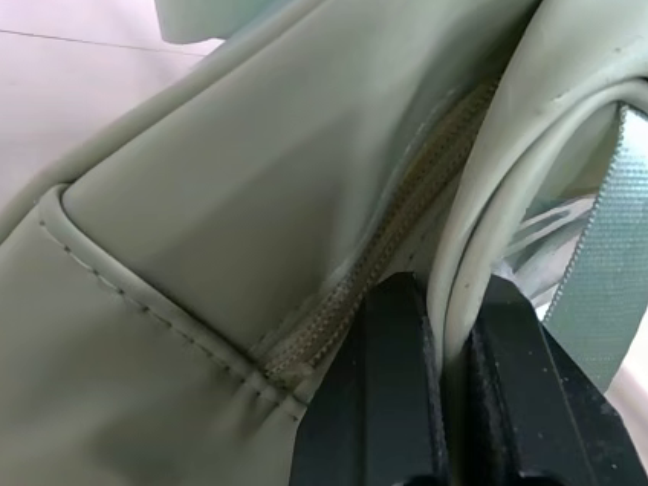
camera depth of the spot at pixel <410, 106> (inches)	3.5
z offset the spot at pixel <431, 191> from the spot at pixel <564, 359> (inches)	1.1
viewer distance to the spot at pixel <311, 135> (inches)	3.3
the spot at pixel <471, 281> distance from lens (inches)	2.9
distance between the spot at pixel <311, 135> and the spot at pixel <410, 106> (inches)	0.6
the spot at pixel <34, 205> depth value (inches)	3.4
the spot at pixel <471, 281>–the spot at pixel <564, 359> distance (inches)	0.6
